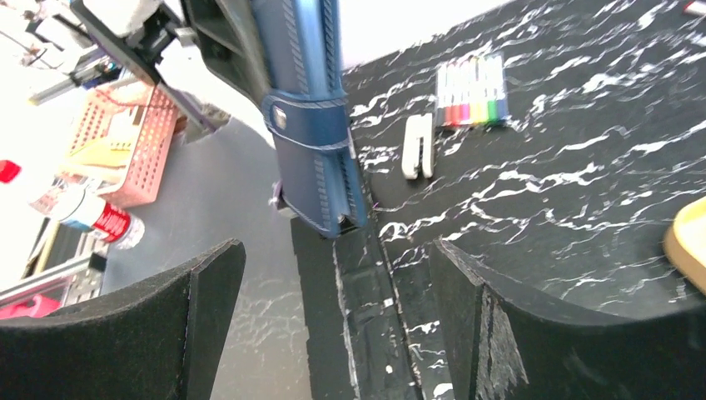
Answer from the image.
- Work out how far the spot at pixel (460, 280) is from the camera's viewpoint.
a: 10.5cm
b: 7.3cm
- a
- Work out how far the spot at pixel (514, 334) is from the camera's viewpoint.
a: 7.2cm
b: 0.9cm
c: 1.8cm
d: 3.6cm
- a
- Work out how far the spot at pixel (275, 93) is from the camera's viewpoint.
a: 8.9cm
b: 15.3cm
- b
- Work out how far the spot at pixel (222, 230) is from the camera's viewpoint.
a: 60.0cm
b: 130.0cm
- a
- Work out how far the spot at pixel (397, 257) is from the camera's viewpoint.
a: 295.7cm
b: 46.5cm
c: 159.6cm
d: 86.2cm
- b
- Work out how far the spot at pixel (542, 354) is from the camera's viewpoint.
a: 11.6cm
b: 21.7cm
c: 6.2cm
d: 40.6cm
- c
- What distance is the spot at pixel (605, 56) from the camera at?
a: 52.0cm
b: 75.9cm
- a
